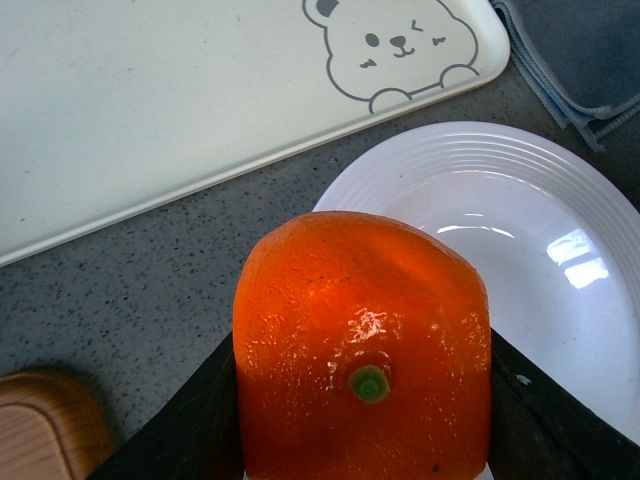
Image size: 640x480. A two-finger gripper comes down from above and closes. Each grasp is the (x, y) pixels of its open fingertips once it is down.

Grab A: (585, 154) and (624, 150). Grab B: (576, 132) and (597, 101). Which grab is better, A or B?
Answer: B

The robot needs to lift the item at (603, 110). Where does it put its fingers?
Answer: [[565, 120], [604, 115]]

